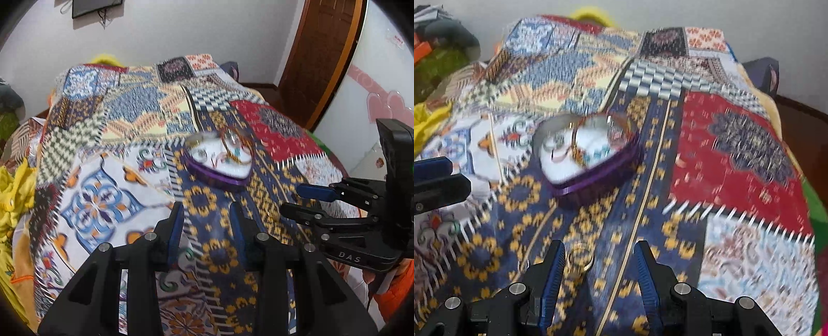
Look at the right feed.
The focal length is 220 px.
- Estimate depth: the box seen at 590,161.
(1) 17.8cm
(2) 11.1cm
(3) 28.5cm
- 1
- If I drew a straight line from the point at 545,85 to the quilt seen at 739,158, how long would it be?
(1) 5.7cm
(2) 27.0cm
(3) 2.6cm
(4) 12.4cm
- 2
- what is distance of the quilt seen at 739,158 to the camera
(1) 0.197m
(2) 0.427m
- 1
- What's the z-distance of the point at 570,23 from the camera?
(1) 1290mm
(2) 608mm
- 2
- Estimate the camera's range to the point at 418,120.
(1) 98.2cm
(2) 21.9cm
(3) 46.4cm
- 3
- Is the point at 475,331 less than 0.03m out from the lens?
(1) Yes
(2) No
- 2
